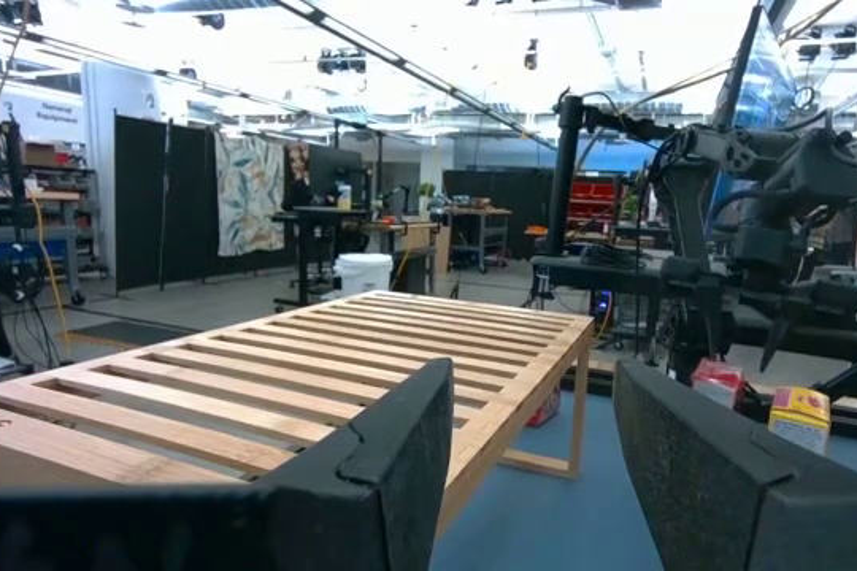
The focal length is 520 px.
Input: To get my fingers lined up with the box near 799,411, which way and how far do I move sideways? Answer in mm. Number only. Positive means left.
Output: -236
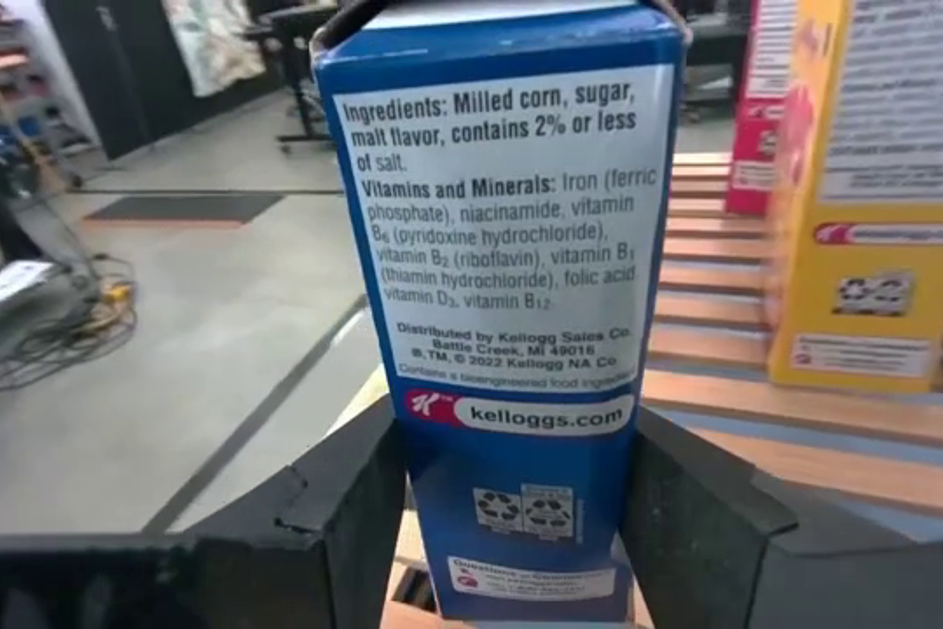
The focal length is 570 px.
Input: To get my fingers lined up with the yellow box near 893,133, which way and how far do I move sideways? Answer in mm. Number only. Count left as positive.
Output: -99
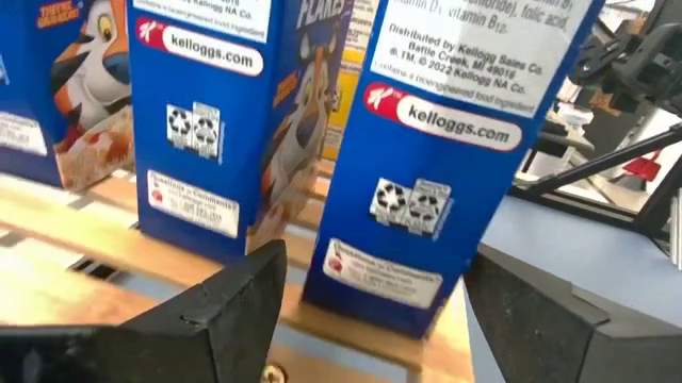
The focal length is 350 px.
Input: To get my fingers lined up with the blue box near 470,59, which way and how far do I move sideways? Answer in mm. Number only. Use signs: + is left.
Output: -14
